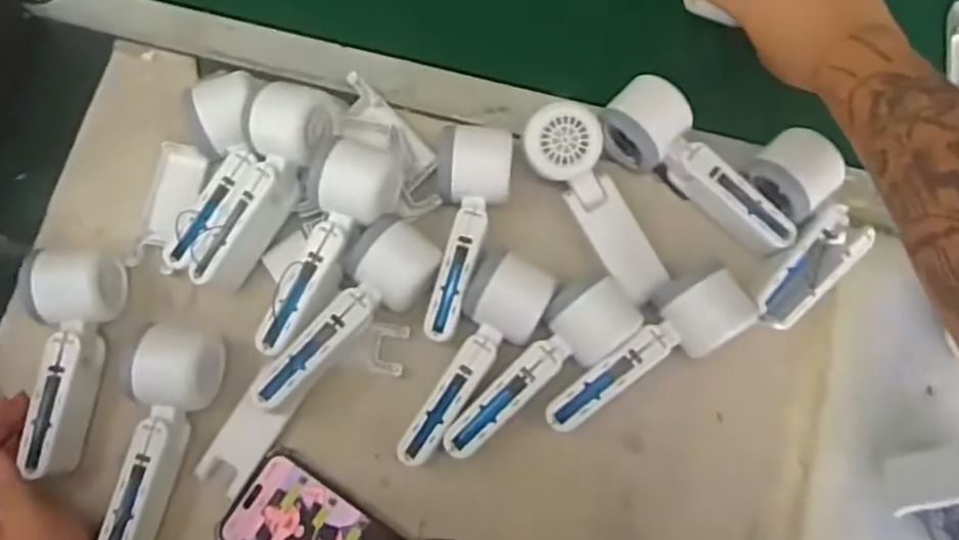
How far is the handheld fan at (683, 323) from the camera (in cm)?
50.0
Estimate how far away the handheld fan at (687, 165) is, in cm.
53.2
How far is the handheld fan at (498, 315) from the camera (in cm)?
49.5
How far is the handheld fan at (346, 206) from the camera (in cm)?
50.6
